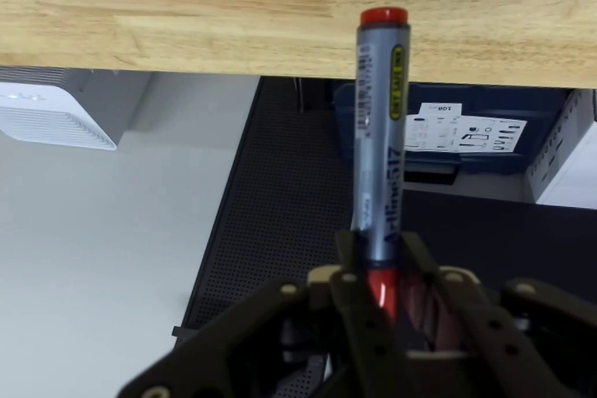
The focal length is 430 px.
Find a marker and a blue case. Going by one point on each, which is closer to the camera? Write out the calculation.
Marker: pixel (383, 145), depth ≈ 14.9 cm
Blue case: pixel (538, 110), depth ≈ 70.7 cm
Depths: 14.9 < 70.7
Closer: marker
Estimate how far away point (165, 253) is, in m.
1.00
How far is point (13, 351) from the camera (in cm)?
97.1
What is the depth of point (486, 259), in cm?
80.2
